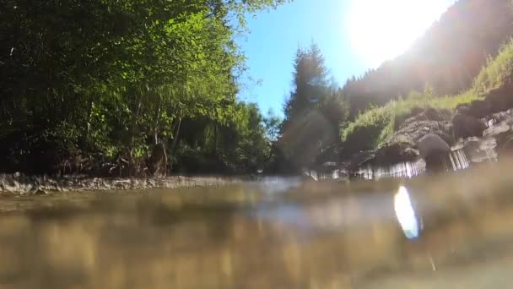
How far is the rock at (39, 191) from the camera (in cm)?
848.4
